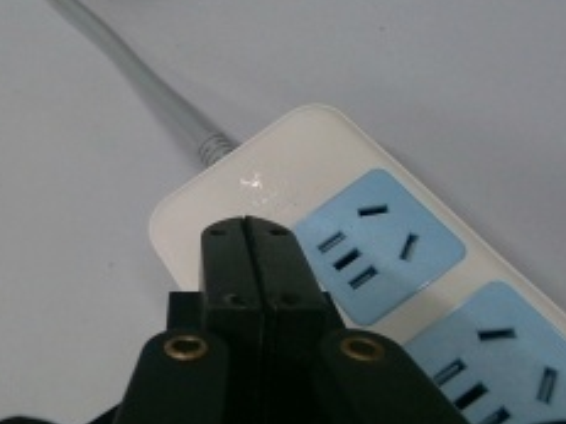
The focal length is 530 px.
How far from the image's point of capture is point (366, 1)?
22.5 centimetres

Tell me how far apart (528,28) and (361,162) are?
0.316 ft

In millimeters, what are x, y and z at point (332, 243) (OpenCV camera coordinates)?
(12, 9, 147)

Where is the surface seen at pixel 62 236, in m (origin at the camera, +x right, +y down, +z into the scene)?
(-0.083, 0.009, 0.191)

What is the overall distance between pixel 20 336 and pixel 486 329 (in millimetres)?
145

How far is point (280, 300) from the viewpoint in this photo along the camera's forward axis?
0.254 ft

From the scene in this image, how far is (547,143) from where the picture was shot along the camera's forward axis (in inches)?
7.33

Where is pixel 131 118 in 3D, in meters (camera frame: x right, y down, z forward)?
(-0.062, -0.038, 0.212)

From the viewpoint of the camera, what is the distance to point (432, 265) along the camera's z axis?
5.54 inches

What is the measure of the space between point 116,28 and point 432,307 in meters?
0.188

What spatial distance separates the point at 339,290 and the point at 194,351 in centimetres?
7.6

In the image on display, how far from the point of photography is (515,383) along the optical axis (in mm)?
126

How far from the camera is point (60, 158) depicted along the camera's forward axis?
0.682 feet

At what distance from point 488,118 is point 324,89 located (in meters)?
0.057

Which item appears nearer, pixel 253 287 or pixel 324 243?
pixel 253 287

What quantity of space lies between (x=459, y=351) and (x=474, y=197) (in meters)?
0.065

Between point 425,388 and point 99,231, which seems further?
point 99,231

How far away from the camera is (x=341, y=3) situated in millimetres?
226

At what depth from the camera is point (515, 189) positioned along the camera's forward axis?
18.1 centimetres

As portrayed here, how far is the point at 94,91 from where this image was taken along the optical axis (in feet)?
0.728

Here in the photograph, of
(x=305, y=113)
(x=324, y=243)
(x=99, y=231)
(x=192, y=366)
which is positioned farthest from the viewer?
(x=99, y=231)

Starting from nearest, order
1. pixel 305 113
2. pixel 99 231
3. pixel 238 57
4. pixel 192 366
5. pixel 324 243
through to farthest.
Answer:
pixel 192 366, pixel 324 243, pixel 305 113, pixel 99 231, pixel 238 57

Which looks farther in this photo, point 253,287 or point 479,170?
point 479,170
